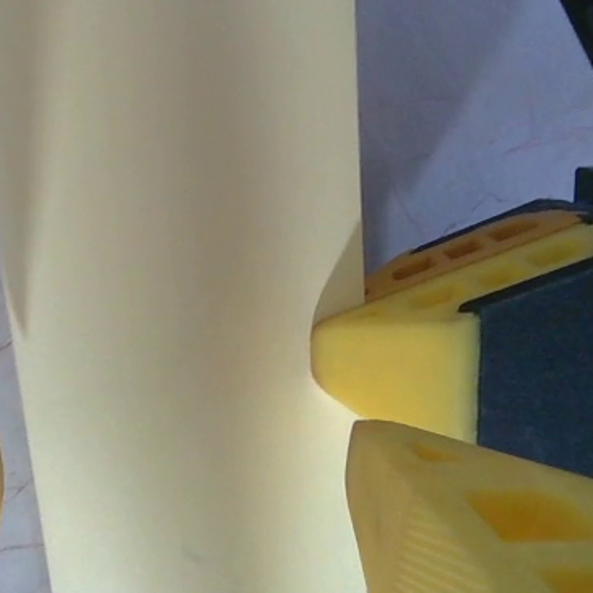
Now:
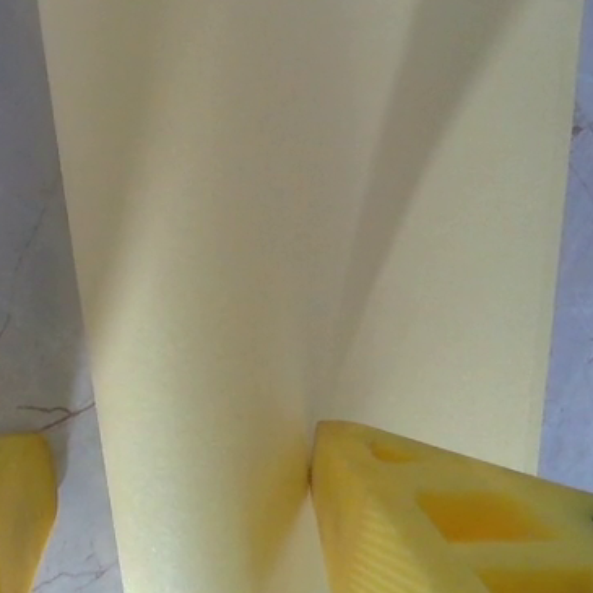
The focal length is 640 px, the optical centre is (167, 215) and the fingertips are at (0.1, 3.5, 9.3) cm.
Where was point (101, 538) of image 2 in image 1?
[19, 456]
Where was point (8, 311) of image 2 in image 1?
out of view
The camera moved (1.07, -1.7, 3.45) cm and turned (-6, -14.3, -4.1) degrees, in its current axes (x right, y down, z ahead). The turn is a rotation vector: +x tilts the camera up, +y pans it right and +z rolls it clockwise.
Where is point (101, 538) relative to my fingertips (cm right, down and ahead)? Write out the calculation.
Same point in image 1: (19, 456)
Lens distortion: small
Corrected for the turn = (19, 456) rotated by (6, 14.3, 4.1) degrees = (170, 372)
Disparity in y = 372 - 538 = -166 px
Pixels from centre = 372 - 215 = 157 px
Depth = (focal length * move down - pixels from centre * move ahead) / disparity = (640 * (-1.7) - 157 * 3.45) / (-166) = (-1088 - 541.65) / (-166) = -1629.65 / (-166) = 9.8 cm
Right of the camera = (x - centre x) * depth / focal length = (101 - 167) * 9.8 / 640 = -1.0 cm
Down from the camera = (y - centre y) * depth / focal length = (538 - 215) * 9.8 / 640 = 4.9 cm
From the fingertips = (right, down, depth) - fingertips = (-1.0, 4.9, 9.8) - (0.1, 3.5, 9.3) = (-1.1, 1.4, 0.5) cm
Between the fingers? maybe
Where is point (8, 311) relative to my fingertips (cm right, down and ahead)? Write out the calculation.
Same point in image 1: out of view, so can't triangulate
Estimated depth ≈ 8.3 cm
Right of the camera = (x - centre x) * depth / focal length = (8 - 167) * 8.3 / 640 = -2.1 cm
Down from the camera = (y - centre y) * depth / focal length = (311 - 215) * 8.3 / 640 = 1.2 cm
From the fingertips = (right, down, depth) - fingertips = (-2.1, 1.2, 8.3) - (0.1, 3.5, 9.3) = (-2.2, -2.3, -1.0) cm
Between the fingers? no
